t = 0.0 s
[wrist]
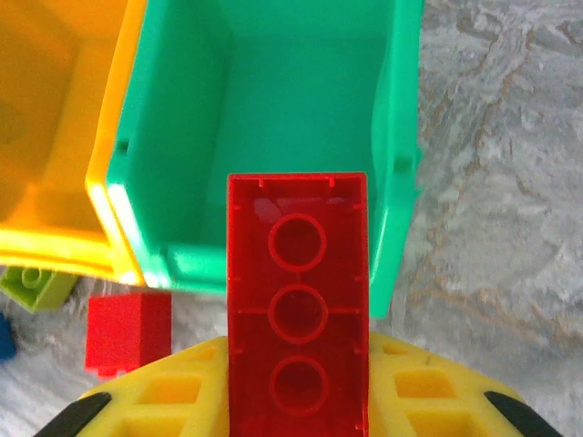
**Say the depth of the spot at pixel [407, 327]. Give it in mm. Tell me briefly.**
Its depth is about 188 millimetres.

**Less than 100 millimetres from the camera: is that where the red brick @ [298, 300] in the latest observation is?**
Yes.

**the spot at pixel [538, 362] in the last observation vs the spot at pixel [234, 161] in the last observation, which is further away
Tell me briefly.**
The spot at pixel [234, 161] in the last observation, by depth.

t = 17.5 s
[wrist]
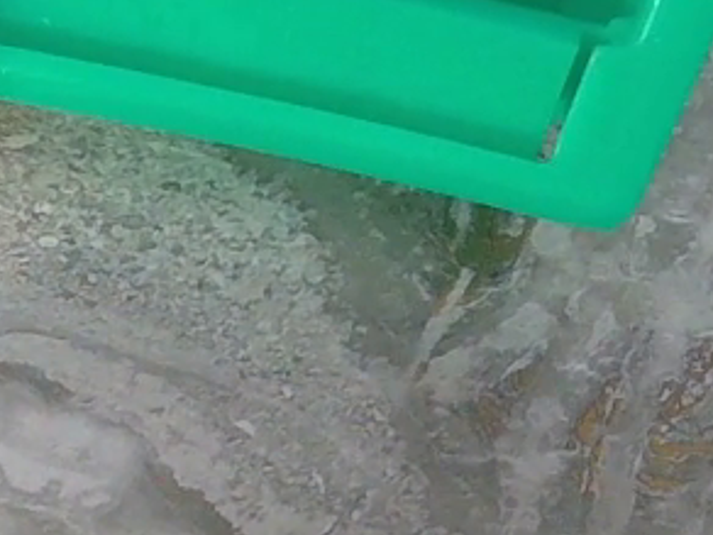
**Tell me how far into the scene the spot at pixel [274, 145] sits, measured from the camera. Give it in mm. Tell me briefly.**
Around 145 millimetres.

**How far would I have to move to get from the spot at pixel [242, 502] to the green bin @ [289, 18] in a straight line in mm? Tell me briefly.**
I get 77 millimetres.

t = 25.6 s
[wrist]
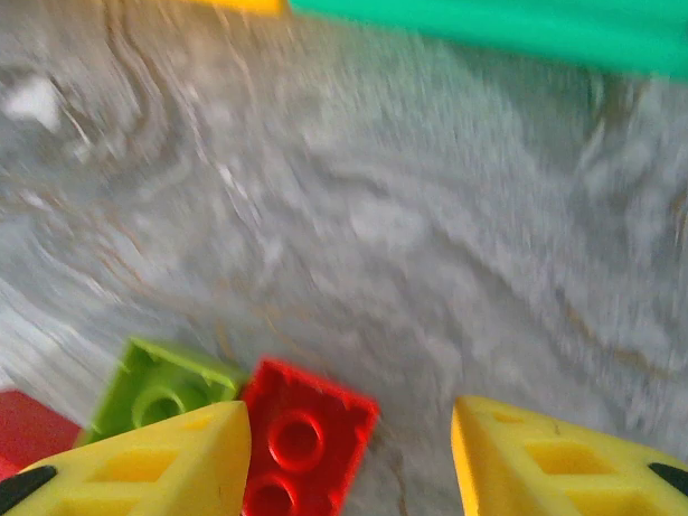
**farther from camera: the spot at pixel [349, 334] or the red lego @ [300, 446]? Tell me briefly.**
The spot at pixel [349, 334], I'd say.

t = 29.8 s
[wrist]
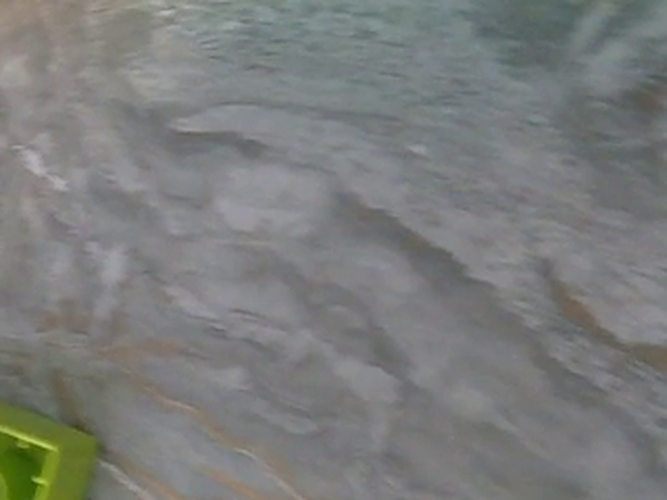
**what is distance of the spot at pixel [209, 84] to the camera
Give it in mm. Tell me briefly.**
Around 177 millimetres.

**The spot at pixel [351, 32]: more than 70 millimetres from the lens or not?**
Yes.

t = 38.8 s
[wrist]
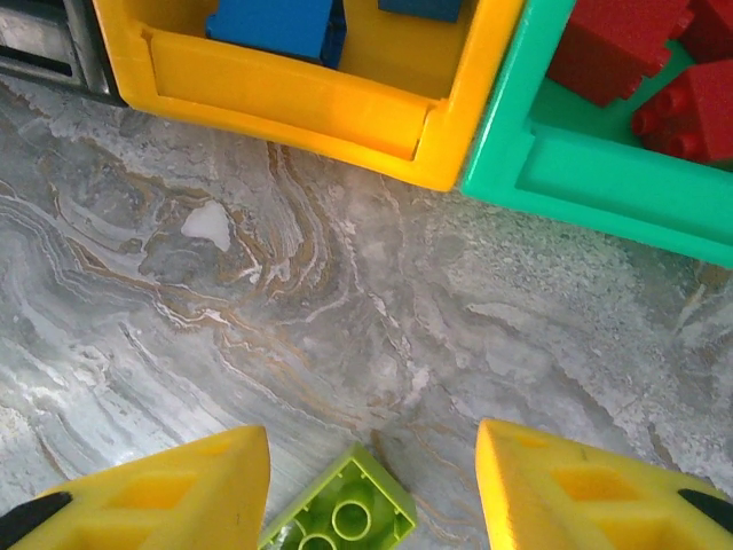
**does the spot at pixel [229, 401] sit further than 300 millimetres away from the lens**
No.

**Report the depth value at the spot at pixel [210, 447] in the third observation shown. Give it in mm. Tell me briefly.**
About 72 millimetres.

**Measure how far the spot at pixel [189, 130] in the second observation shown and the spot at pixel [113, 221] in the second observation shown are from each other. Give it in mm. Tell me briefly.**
Close to 33 millimetres.

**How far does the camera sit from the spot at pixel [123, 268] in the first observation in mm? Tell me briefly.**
It's roughly 177 millimetres from the lens.

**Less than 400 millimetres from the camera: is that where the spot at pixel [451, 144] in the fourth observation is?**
Yes.

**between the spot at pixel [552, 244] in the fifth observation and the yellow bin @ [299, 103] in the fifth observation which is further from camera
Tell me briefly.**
The spot at pixel [552, 244] in the fifth observation lies farther out.

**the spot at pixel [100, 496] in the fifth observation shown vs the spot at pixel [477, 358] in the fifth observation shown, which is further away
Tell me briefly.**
It's the spot at pixel [477, 358] in the fifth observation shown.

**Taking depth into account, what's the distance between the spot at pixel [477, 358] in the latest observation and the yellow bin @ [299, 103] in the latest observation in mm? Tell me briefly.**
That's roughly 112 millimetres.

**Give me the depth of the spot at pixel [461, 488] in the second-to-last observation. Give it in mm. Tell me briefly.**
Roughly 157 millimetres from the viewpoint.

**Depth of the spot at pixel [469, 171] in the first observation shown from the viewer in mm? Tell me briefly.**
Its depth is about 199 millimetres.

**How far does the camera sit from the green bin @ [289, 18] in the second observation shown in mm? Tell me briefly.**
I'd say 137 millimetres.

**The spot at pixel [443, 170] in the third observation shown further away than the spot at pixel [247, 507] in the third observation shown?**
Yes.

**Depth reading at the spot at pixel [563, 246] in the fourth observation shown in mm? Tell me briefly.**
The camera is 161 millimetres from the spot at pixel [563, 246] in the fourth observation shown.

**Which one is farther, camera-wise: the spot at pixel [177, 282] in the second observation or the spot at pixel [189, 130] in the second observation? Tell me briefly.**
That would be the spot at pixel [177, 282] in the second observation.

